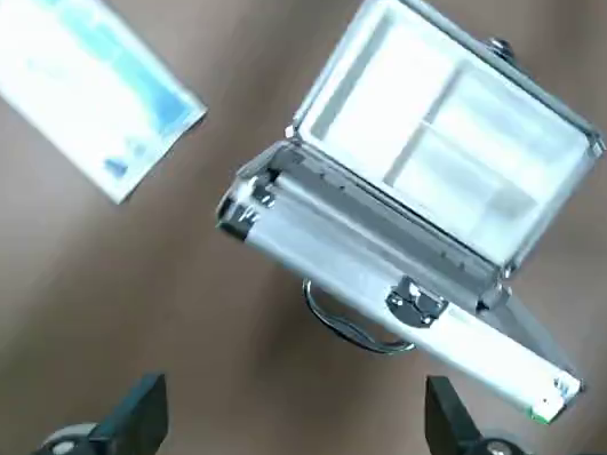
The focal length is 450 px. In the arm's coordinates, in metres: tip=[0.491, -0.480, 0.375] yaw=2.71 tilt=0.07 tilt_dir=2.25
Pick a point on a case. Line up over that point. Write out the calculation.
Case: pixel (425, 164)
Going straight down, the gripper lands at: (299, 231)
Error right in the picture: about 0.124 m
Error up in the picture: about 0.077 m
Picture right, in the arm's axes = (cos(yaw), sin(yaw)) = (cos(2.71), sin(2.71)) = (-0.908, 0.418)
Picture up, in the arm's axes = (-sin(yaw), cos(yaw)) = (-0.418, -0.908)
Move = error right * picture right + error up * picture up = 0.124 * (-0.908, 0.418) + 0.077 * (-0.418, -0.908) = (-0.145, -0.018) m
New position = tip + move = (0.491, -0.480) + (-0.145, -0.018) = (0.346, -0.498) m
Length of the move = sqrt((-0.145)^2 + (-0.018)^2) = 0.146 m
Lined up to begin with (within 0.02 m)? 0.146 >= 0.02, so no
